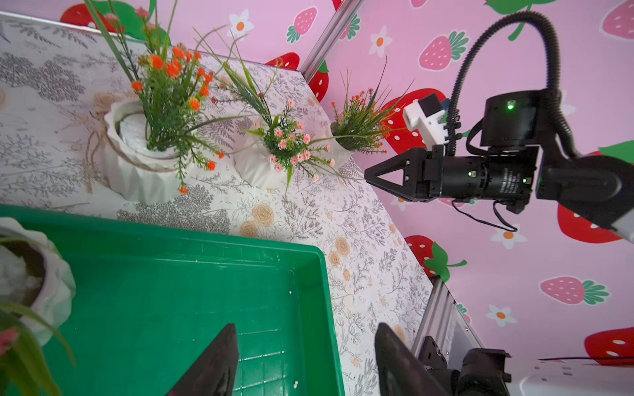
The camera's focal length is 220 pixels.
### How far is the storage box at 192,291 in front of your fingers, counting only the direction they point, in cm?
12.8 cm

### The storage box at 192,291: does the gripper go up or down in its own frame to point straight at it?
down

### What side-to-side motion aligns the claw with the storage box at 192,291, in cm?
left 13.7 cm

